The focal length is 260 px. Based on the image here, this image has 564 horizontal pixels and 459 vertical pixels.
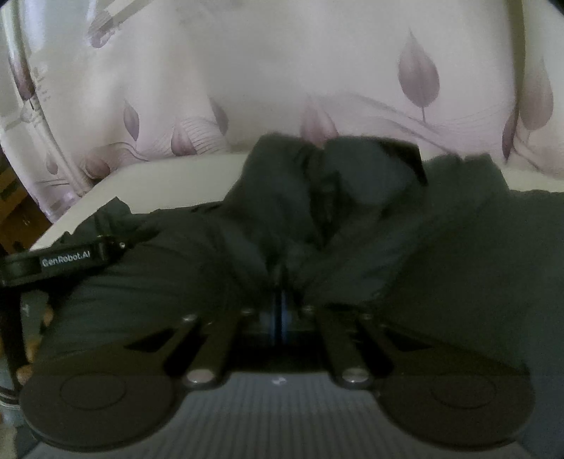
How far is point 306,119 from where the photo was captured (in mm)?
327

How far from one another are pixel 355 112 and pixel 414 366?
31.5cm

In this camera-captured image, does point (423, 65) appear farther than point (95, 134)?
No

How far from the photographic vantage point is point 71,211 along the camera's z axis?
0.43 m

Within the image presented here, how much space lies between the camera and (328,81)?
27.9 cm

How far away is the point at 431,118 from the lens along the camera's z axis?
261mm

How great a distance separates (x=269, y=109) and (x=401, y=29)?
0.20 metres

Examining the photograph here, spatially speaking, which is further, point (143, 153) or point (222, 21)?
point (143, 153)

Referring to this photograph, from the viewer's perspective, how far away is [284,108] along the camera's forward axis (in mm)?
320

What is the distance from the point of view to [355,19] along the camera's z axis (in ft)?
0.69

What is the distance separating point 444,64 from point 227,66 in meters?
0.27

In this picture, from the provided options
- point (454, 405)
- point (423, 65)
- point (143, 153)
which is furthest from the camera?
point (143, 153)

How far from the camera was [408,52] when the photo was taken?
8.54 inches

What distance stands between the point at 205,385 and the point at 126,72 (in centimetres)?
51.9

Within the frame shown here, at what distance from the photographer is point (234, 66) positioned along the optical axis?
277mm

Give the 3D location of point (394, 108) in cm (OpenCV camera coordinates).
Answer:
(14.4, -15.9, 27.4)

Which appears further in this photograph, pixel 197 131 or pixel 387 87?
pixel 197 131

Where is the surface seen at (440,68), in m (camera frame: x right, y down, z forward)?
(0.187, -0.194, 0.213)

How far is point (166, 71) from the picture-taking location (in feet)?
1.10

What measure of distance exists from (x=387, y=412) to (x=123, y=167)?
63.7 centimetres

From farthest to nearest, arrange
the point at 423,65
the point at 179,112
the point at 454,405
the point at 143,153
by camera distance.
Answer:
the point at 143,153
the point at 179,112
the point at 423,65
the point at 454,405

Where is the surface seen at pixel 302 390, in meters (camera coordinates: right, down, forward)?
(0.006, 0.035, 0.053)

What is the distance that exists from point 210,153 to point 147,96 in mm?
171
